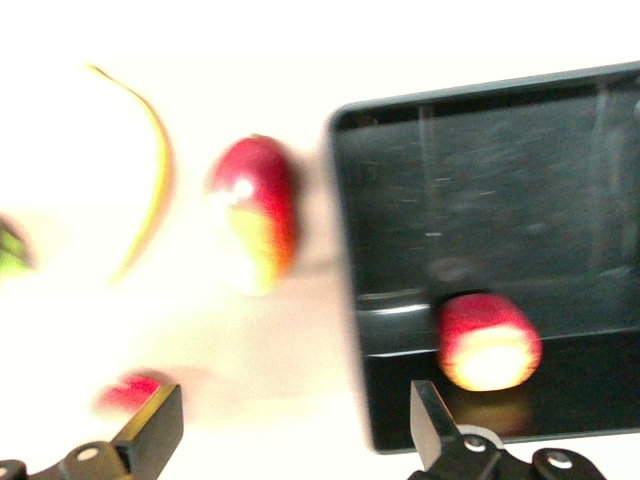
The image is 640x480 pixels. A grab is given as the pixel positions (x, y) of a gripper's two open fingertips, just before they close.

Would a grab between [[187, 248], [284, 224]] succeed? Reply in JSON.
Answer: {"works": false, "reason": "finger_hits_object"}

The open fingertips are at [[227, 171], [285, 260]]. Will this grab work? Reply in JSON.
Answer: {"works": false, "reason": "too_narrow"}

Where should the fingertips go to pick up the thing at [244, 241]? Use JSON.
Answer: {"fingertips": [[203, 220], [312, 208]]}

